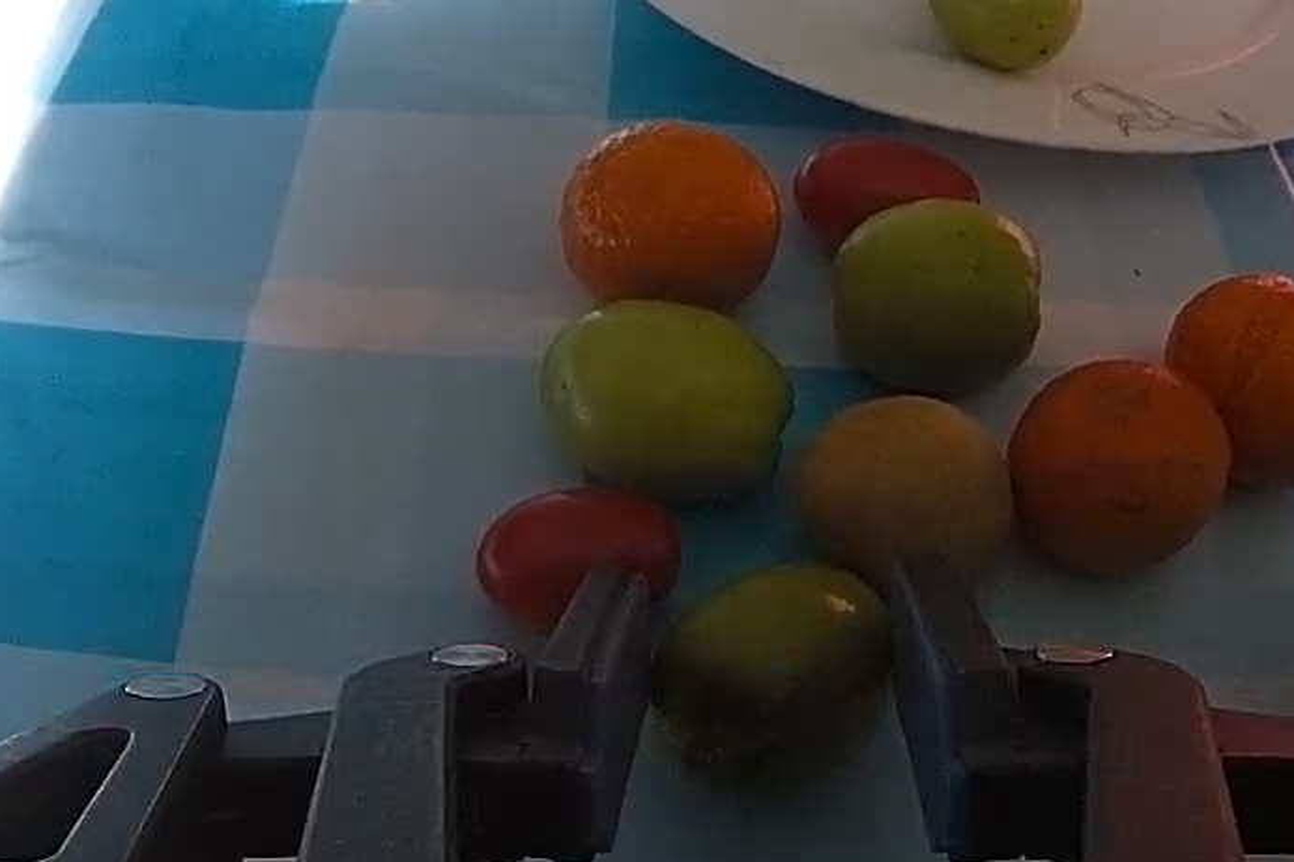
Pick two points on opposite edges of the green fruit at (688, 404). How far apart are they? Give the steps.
True size ≈ 3.5 cm
Endpoints: (541, 367), (782, 429)
Apparent size = sqrt((782 - 541)^2 + (429 - 367)^2) = 249 px
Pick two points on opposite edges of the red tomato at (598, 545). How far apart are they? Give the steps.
True size ≈ 2.7 cm
Endpoints: (479, 584), (673, 522)
Apparent size = sqrt((673 - 479)^2 + (584 - 522)^2) = 204 px
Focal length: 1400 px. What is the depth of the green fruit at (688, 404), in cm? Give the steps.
Depth = focal length * true size / apparent size = 1400 * 3.5 / 249 = 19.7 cm
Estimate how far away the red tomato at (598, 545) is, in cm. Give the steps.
Depth = focal length * true size / apparent size = 1400 * 2.7 / 204 = 18.5 cm
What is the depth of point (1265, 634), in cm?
19.3
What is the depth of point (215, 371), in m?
0.210
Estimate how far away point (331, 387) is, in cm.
21.0
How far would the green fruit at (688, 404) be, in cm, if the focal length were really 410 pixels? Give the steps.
Depth = focal length * true size / apparent size = 410 * 3.5 / 249 = 5.8 cm
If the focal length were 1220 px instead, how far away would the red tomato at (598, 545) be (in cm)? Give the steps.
Depth = focal length * true size / apparent size = 1220 * 2.7 / 204 = 16.1 cm
